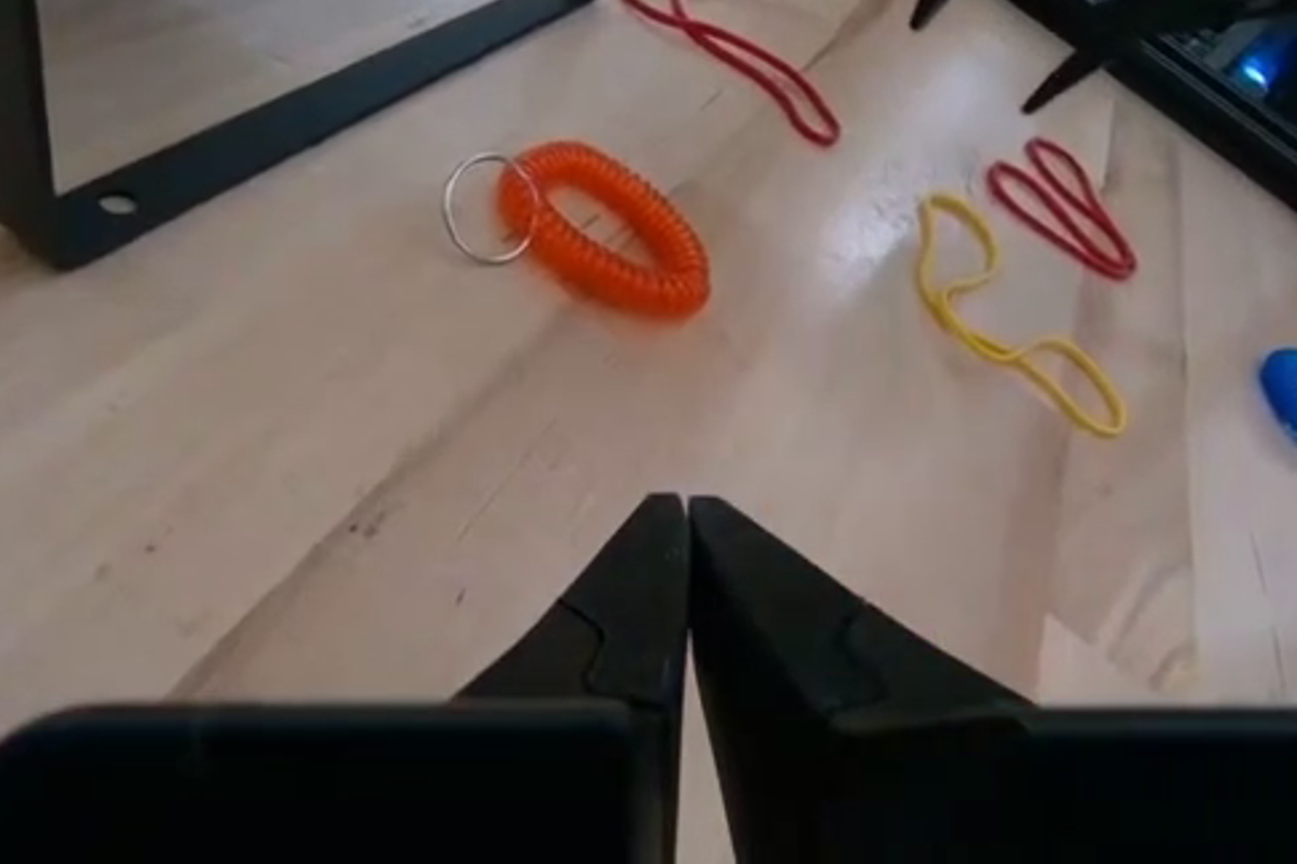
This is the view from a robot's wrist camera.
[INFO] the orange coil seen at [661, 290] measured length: 6.0 centimetres
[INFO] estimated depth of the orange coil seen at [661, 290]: 21.0 centimetres
